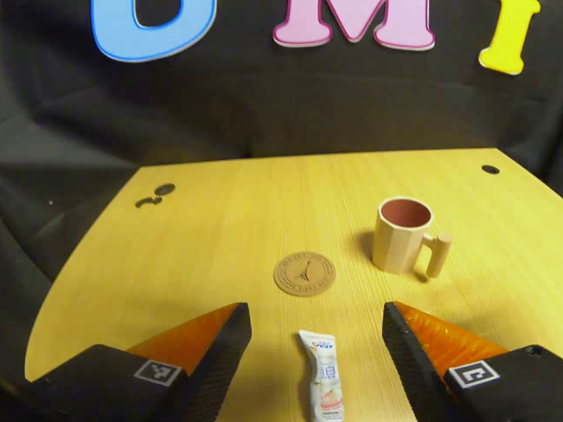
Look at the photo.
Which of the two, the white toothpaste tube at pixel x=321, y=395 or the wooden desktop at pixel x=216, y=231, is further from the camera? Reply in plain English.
Of the white toothpaste tube at pixel x=321, y=395 and the wooden desktop at pixel x=216, y=231, the one with the larger depth is the wooden desktop.
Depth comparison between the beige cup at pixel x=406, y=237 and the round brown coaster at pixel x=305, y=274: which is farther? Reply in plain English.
Checking the beige cup at pixel x=406, y=237 against the round brown coaster at pixel x=305, y=274, the farther from the camera turns out to be the round brown coaster.
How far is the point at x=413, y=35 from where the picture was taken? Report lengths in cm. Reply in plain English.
Seen from the camera, the point at x=413, y=35 lies at a depth of 43 centimetres.
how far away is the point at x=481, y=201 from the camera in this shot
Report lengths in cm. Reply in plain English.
By my estimate, the point at x=481, y=201 is 50 centimetres from the camera.
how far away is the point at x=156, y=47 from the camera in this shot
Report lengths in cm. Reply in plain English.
Along the camera's viewing axis, the point at x=156, y=47 is 45 centimetres out.
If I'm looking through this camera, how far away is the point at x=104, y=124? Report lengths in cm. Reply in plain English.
The distance from the camera to the point at x=104, y=124 is 58 centimetres.
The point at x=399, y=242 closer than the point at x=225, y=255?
Yes
